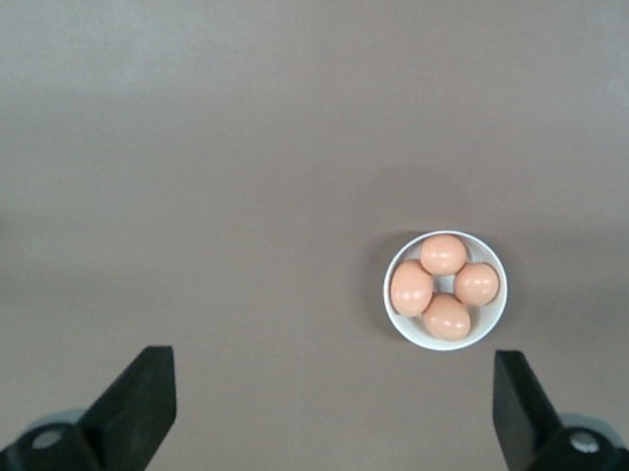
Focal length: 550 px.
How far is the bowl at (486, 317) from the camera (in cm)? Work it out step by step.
Physical size ≈ 12.0 cm
Opposite edges: (383, 291), (507, 291)
Size in pixels = 507 - 383 = 124 px
Distance = focal length × physical size / size in pixels = 550 × 12.0 / 124 = 53.2 cm
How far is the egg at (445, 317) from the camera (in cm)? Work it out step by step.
Physical size ≈ 4.3 cm
Opposite edges: (431, 303), (464, 336)
Size in pixels = √((464 - 431)² + (336 - 303)²) = 47 px
Distance = focal length × physical size / size in pixels = 550 × 4.3 / 47 = 50.3 cm
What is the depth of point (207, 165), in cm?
55.1
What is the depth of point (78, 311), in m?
0.567
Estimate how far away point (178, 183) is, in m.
0.553
